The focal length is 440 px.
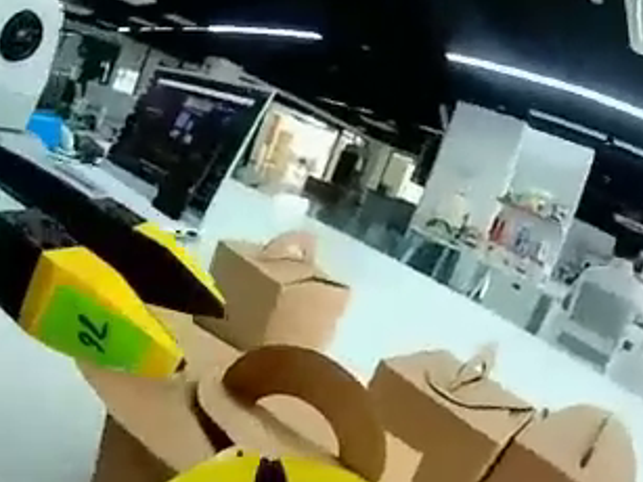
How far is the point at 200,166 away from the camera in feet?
2.174

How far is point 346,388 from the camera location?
0.139 metres

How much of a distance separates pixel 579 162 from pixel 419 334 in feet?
12.487

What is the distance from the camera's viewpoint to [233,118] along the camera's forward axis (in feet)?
2.184

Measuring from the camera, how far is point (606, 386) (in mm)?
779

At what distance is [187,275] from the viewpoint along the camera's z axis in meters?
0.166

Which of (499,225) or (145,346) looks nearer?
(145,346)

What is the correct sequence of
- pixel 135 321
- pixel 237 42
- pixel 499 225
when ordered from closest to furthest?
1. pixel 135 321
2. pixel 499 225
3. pixel 237 42

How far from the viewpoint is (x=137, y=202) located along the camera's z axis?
66.8cm

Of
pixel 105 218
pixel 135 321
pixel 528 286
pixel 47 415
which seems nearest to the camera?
pixel 135 321

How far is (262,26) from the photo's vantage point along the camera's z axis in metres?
4.698

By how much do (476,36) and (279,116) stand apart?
7.745 feet

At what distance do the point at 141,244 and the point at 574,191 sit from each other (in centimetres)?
417.1

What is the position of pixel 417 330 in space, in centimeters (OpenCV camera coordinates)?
(15.2, 13.8, 66.6)

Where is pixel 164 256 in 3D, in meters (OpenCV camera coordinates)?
(-0.062, 0.006, 0.165)

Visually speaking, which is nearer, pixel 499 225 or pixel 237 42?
pixel 499 225

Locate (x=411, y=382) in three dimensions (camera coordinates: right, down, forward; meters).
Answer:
(0.057, 0.086, 0.257)

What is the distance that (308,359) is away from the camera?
144mm

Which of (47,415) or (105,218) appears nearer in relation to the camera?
(105,218)

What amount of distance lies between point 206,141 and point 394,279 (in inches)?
20.51

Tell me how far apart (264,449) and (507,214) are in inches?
161.78

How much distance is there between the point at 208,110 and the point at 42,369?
0.556 m

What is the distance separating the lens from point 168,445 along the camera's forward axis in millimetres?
121
